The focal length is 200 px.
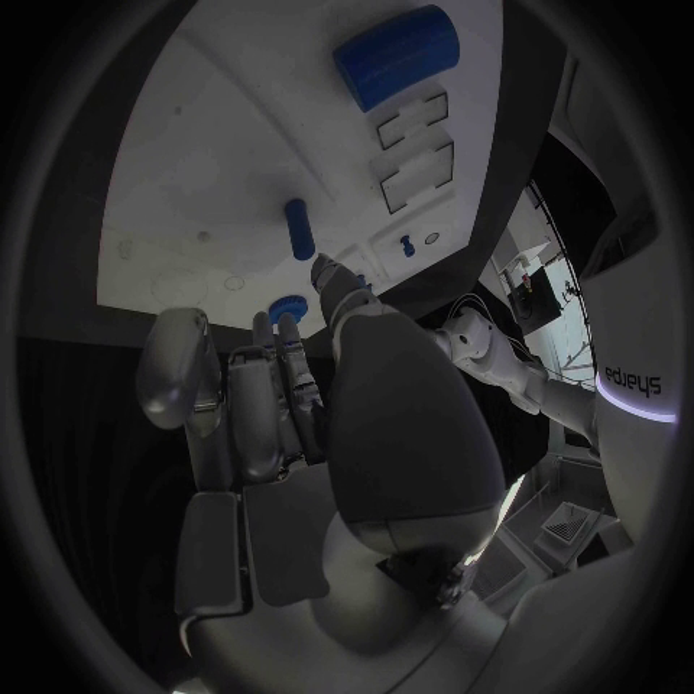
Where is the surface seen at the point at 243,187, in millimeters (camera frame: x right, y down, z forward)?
(-64, -83, 102)

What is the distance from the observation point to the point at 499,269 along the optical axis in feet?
3.977

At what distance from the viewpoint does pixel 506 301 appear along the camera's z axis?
118.1 cm

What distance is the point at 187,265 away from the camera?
0.466 feet

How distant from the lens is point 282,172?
0.345 feet

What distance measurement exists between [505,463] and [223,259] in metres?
1.637

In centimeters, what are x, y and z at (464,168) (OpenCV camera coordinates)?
(12.8, -14.8, 14.7)

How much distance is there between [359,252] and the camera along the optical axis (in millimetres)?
229

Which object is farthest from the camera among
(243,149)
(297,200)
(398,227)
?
(398,227)

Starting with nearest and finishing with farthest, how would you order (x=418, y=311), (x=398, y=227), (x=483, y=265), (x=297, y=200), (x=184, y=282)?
1. (x=297, y=200)
2. (x=184, y=282)
3. (x=398, y=227)
4. (x=483, y=265)
5. (x=418, y=311)

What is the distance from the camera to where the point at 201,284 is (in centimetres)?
17.1

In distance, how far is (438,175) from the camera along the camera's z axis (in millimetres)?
131

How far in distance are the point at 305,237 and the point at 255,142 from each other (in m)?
0.059

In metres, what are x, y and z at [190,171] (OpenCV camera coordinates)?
(-0.087, -0.081, 0.074)

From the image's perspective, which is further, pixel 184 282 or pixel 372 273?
pixel 372 273

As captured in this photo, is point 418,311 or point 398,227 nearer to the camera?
point 398,227

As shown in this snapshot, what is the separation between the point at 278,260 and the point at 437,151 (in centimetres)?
16.4

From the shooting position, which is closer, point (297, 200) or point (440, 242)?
point (297, 200)

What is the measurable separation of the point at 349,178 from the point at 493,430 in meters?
1.464

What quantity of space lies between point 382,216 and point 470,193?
0.399 ft

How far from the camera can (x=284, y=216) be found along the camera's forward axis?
13.7cm

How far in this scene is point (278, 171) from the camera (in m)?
0.103

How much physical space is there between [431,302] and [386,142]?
0.516m
